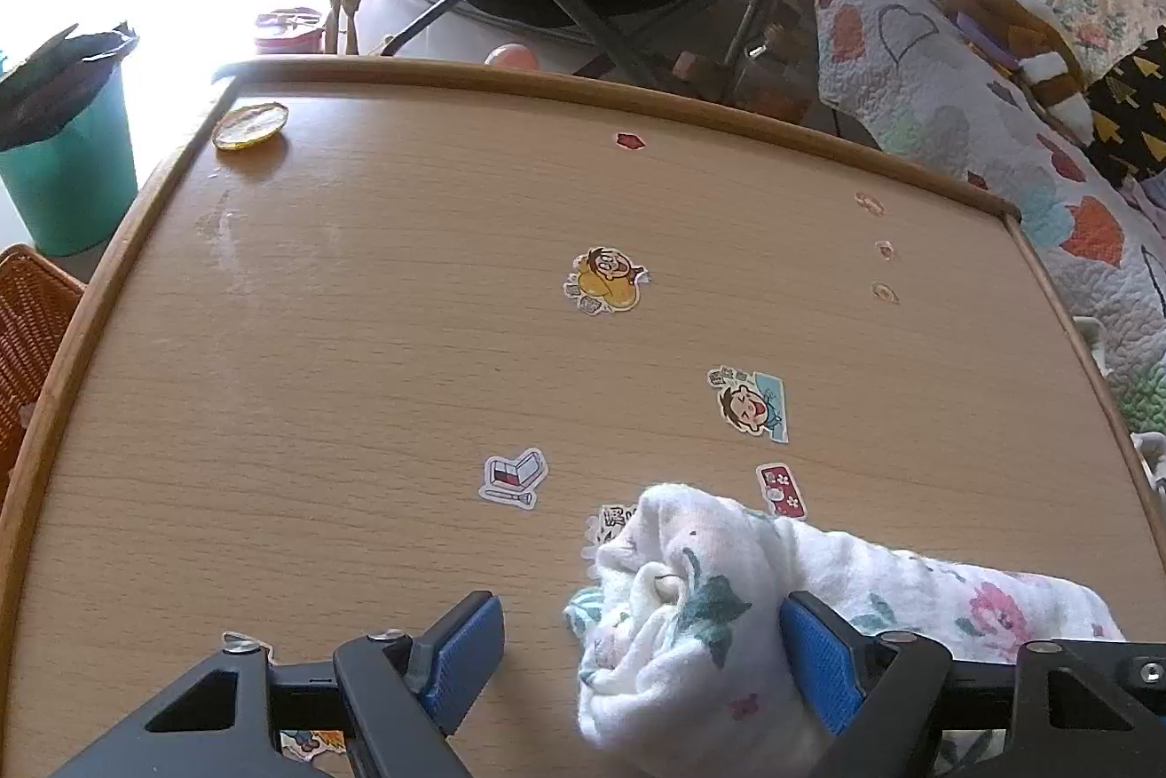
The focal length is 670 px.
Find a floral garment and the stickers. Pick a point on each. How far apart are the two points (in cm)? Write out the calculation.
Floral garment: pixel (741, 616), depth ≈ 12.8 cm
Stickers: pixel (608, 283), depth ≈ 23.7 cm
Difference across the image ≈ 9.8 cm
Depth difference = 23.7 − 12.8 = 10.9 cm
Distance = √(difference across the image² + depth difference²) = √(9.8² + 10.9²) = 14.7 cm
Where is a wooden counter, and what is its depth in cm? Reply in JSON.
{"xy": [342, 368], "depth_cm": 18.8}
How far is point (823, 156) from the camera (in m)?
0.340
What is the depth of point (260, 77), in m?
0.248
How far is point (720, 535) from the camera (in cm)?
13.4
